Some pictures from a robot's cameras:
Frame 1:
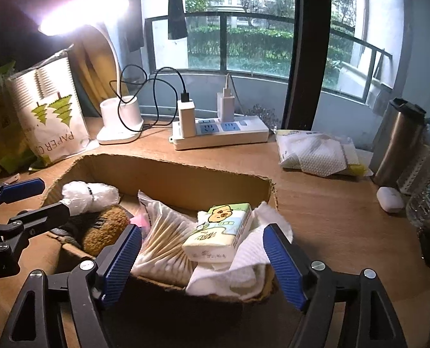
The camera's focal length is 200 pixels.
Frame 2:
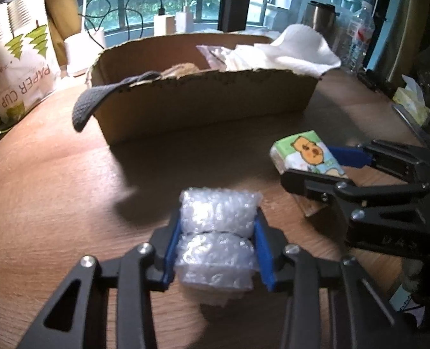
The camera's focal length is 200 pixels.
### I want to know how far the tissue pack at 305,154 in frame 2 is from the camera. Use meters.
~0.144 metres

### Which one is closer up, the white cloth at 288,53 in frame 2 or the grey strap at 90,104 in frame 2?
The grey strap

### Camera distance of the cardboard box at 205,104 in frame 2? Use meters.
~0.176 metres

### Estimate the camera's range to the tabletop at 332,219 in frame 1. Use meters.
~0.242 metres

